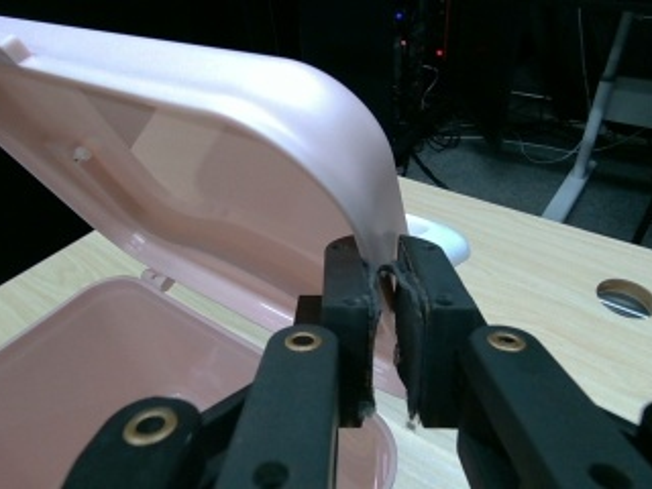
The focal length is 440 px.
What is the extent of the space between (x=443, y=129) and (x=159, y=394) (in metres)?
1.920

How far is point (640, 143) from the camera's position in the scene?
1.747m

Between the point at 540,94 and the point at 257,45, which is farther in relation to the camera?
the point at 540,94

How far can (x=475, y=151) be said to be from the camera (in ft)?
6.168

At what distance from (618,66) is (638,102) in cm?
13.7

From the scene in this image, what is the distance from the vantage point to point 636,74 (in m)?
1.445

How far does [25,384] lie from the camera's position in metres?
0.261

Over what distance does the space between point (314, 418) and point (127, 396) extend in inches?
12.66

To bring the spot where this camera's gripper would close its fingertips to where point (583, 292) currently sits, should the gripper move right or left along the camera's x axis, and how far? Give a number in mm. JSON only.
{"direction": "right", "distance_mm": 228}

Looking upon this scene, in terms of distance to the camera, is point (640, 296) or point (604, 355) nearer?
point (604, 355)

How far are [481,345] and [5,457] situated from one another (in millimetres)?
309

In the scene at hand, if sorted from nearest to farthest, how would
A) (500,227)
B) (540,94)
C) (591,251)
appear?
(591,251) → (500,227) → (540,94)

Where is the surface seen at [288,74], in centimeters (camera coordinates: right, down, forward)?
(-0.7, -3.3, 8.5)

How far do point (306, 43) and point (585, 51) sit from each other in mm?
1013

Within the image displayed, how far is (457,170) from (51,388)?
1.709 metres

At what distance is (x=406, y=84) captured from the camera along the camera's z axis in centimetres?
183.4

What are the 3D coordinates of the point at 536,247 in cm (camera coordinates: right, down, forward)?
(22.1, 0.3, 45.5)

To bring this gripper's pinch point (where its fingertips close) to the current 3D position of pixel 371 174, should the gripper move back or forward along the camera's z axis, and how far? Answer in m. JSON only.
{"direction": "back", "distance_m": 0.021}

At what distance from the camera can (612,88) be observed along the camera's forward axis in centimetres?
138.1

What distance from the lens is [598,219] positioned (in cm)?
146.5

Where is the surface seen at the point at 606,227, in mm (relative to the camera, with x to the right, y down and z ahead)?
(929, -58, 1428)

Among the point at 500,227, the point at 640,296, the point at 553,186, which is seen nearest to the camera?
the point at 640,296

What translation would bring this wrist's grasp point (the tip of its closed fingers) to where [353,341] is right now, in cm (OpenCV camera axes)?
(-0.8, 1.0, -3.6)

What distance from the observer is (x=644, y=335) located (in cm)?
36.1

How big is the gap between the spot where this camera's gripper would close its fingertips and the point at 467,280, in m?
0.341

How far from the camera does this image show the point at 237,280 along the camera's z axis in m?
0.224

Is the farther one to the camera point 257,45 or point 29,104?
point 257,45
